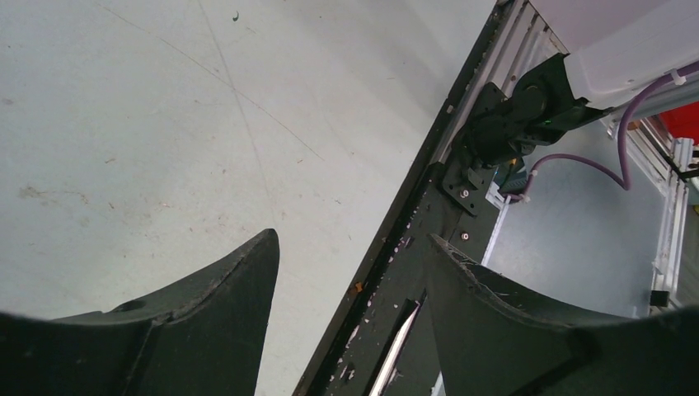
[request] Compared with pixel (255, 287), is pixel (535, 104) farther from the camera? True or false?
[reply] True
[request] Let me know the depth of pixel (241, 209). Use a full sentence.
[reply] Seen from the camera, pixel (241, 209) lies at a depth of 33.2 cm.
[request] What's the camera depth reading for pixel (321, 341)? Use a full sentence.
[reply] In this image, the depth of pixel (321, 341) is roughly 34.6 cm.
[request] need distance pixel (396, 344) to pixel (255, 287)
Use a full sentence.
[reply] The Euclidean distance from pixel (396, 344) to pixel (255, 287) measures 30.2 cm.
